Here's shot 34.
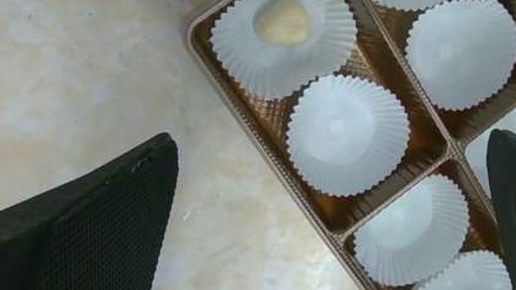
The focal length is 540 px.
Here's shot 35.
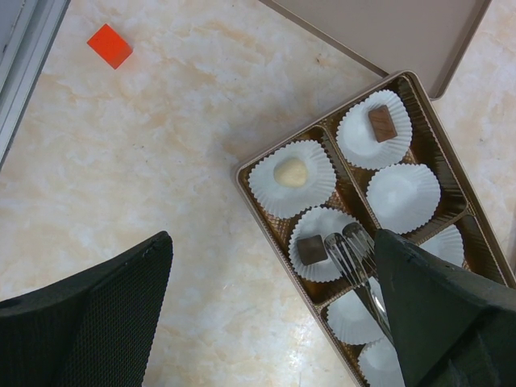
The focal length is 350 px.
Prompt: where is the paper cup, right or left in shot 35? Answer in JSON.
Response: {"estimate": "right"}

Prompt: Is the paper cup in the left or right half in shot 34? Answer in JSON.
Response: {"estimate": "right"}

